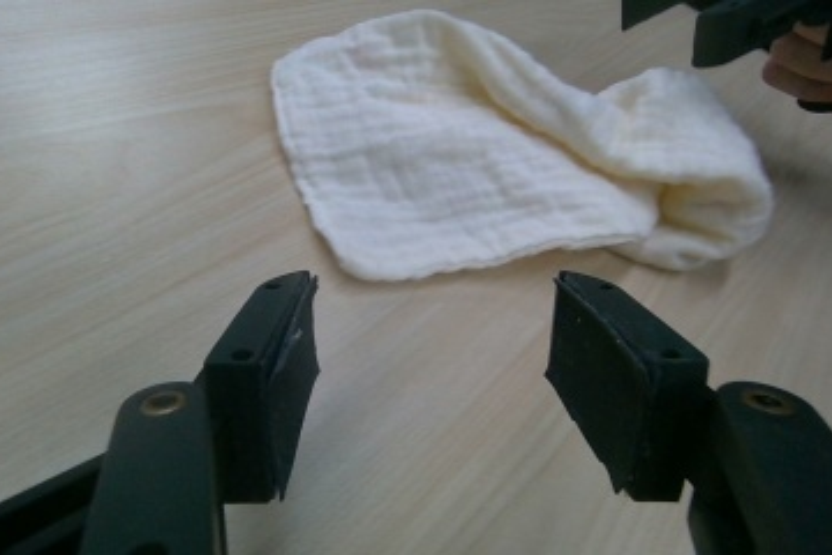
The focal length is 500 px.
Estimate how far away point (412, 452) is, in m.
0.140
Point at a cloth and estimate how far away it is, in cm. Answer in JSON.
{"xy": [470, 167], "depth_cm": 20.0}
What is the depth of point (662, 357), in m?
0.070
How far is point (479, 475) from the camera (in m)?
0.142
